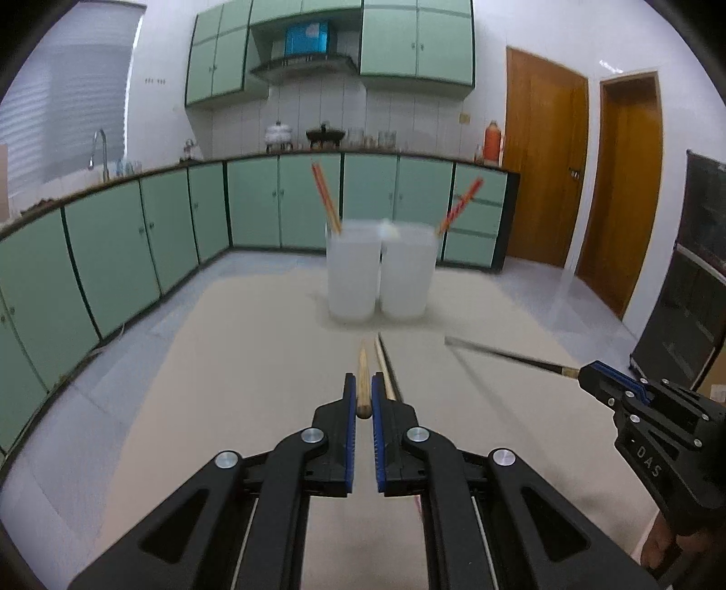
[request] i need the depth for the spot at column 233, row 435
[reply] Roughly 21.5 centimetres.
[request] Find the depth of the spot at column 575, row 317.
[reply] Roughly 144.1 centimetres.
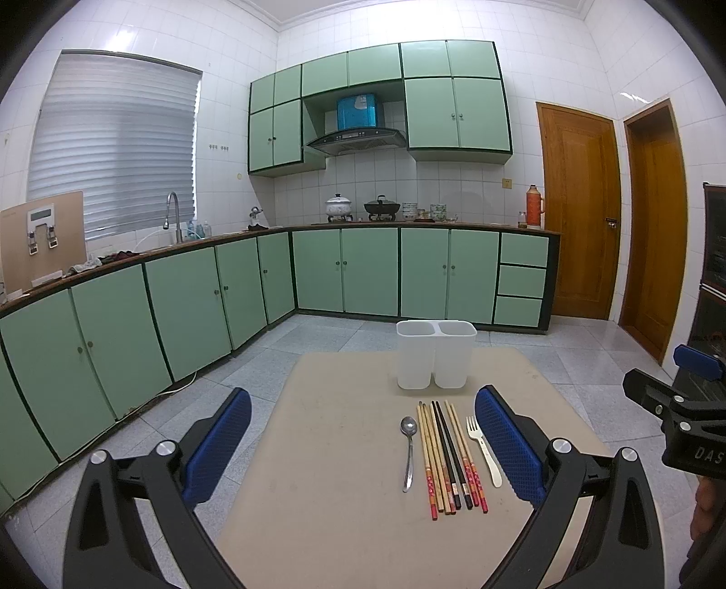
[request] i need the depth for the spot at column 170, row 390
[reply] Roughly 126.2 centimetres.
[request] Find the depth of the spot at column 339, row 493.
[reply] Roughly 30.6 centimetres.
